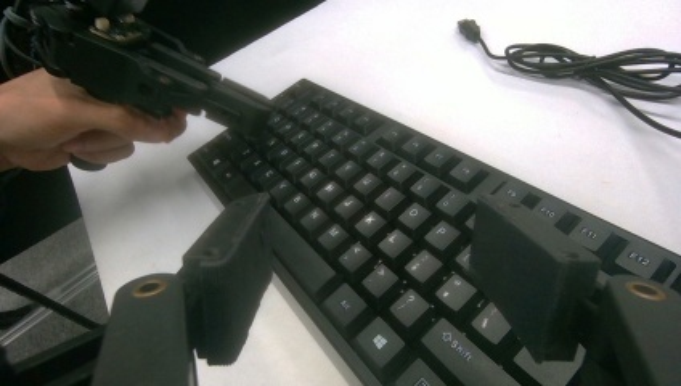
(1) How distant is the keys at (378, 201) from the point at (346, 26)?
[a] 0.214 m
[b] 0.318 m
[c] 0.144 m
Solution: b
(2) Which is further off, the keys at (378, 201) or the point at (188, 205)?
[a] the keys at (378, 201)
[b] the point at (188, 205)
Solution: b
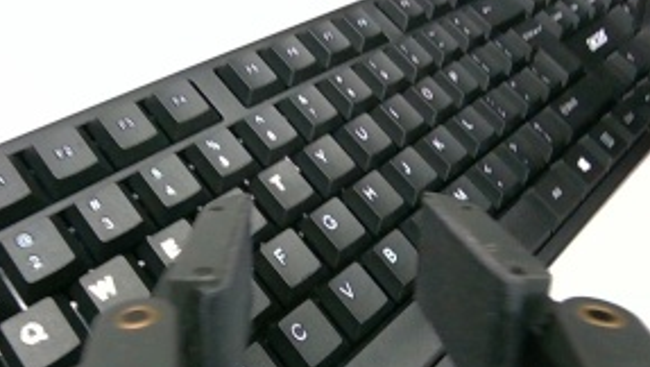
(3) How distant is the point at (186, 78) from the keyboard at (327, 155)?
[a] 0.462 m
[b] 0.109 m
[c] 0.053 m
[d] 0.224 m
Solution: c
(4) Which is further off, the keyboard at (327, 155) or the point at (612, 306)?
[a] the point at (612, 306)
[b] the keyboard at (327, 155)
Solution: b
